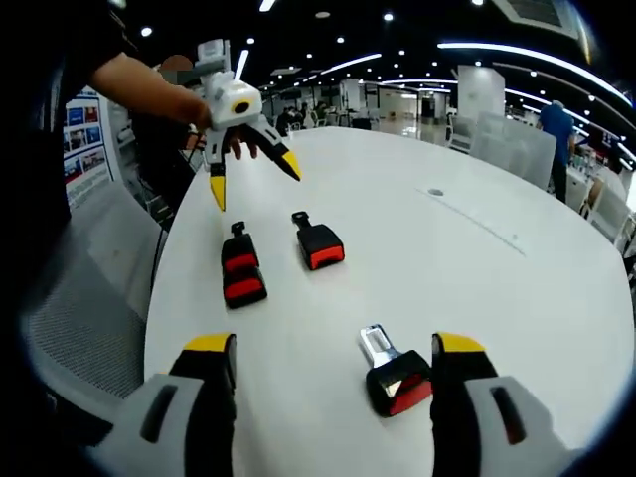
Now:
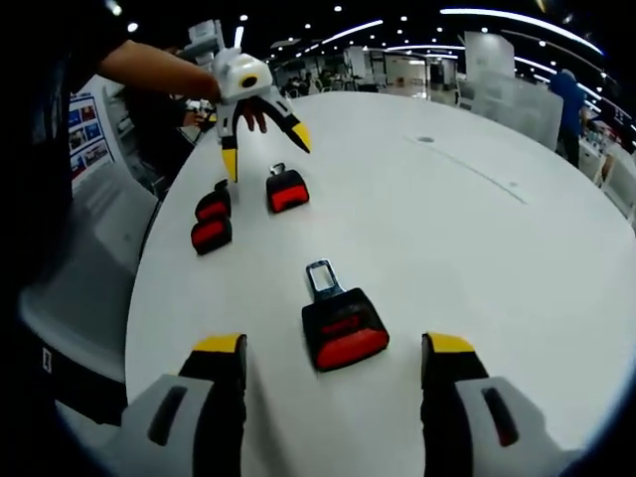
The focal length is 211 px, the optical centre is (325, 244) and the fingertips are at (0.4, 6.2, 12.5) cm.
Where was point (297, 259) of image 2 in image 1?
[343, 321]
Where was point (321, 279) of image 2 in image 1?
[376, 342]
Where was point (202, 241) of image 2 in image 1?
[236, 297]
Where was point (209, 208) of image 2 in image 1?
[237, 258]
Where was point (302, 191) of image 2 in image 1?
[340, 251]
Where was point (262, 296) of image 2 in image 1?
[315, 358]
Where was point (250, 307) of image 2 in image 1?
[304, 370]
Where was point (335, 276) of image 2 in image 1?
[389, 339]
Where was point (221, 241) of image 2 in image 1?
[256, 297]
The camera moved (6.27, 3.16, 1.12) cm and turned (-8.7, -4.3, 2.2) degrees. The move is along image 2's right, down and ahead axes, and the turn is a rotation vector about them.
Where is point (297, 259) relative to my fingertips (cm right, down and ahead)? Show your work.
Same point in image 1: (343, 321)
Lens distortion: small
Corrected for the turn = (343, 321) rotated by (8.7, 4.3, -2.2) degrees = (360, 286)
Parallax in x = 360 - 297 = 63 px
Pixels from centre = 360 - 325 = 35 px
Depth = (focal length * move right - pixels from centre * move ahead) / parallax = (211 * 6.27 - 35 * 1.12) / 63 = (1322.97 - 39.2) / 63 = 1283.77 / 63 = 20.4 cm
Right of the camera = (x - centre x) * depth / focal length = (297 - 325) * 20.4 / 211 = -2.7 cm
Down from the camera = (y - centre y) * depth / focal length = (259 - 244) * 20.4 / 211 = 1.5 cm
From the fingertips = (right, down, depth) - fingertips = (-2.7, 1.5, 20.4) - (0.4, 6.2, 12.5) = (-3.1, -4.7, 7.9) cm
Would closing now pinch that exact spot? no
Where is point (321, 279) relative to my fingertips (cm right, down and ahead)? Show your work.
Same point in image 1: (376, 342)
Lens distortion: small
Corrected for the turn = (376, 342) rotated by (8.7, 4.3, -2.2) degrees = (393, 305)
Parallax in x = 393 - 321 = 72 px
Pixels from centre = 393 - 325 = 68 px
Depth = (focal length * move right - pixels from centre * move ahead) / parallax = (211 * 6.27 - 68 * 1.12) / 72 = (1322.97 - 76.16) / 72 = 1246.81 / 72 = 17.3 cm
Right of the camera = (x - centre x) * depth / focal length = (321 - 325) * 17.3 / 211 = -0.3 cm
Down from the camera = (y - centre y) * depth / focal length = (279 - 244) * 17.3 / 211 = 2.9 cm
From the fingertips = (right, down, depth) - fingertips = (-0.3, 2.9, 17.3) - (0.4, 6.2, 12.5) = (-0.7, -3.3, 4.8) cm
Would closing now pinch that exact spot? no
